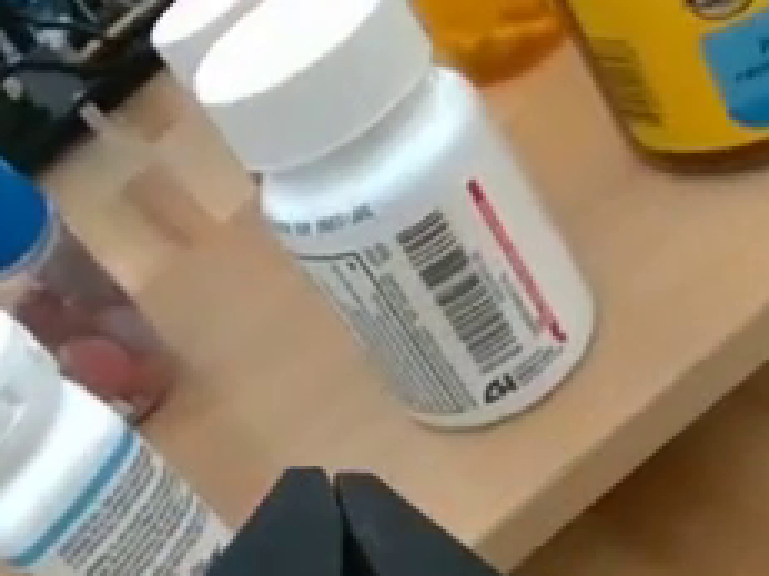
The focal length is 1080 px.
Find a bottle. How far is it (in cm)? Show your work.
Location: (404, 218)
Edge pixels: (260, 6), (545, 391)
Span in pixels = √((545 - 260)² + (391 - 6)²) = 479 px
Actual span ≈ 10.2 cm
Depth = focal length × actual span / span in pixels = 1080 × 10.2 / 479 = 23.0 cm
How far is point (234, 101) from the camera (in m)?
0.203
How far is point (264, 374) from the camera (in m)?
0.302
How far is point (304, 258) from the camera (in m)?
0.227
